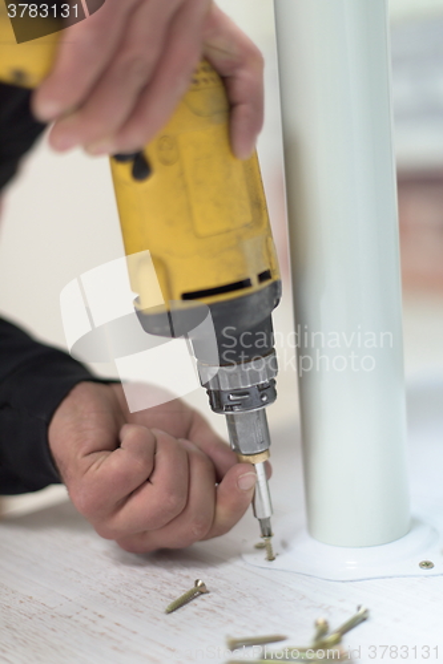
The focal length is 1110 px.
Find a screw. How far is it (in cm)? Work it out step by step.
Position in the image: (253, 640)
Endpoints: (226, 644), (286, 636)
Apparent size = √((286 − 226)² + (644 − 636)²) = 61 px
Real size ≈ 2.7 cm
Depth = focal length × real size ÷ apparent size = 1110 × 2.7 ÷ 61 = 49.1 cm
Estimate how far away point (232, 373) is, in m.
0.53
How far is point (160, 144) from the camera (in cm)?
49.9
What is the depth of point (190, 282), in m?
0.51
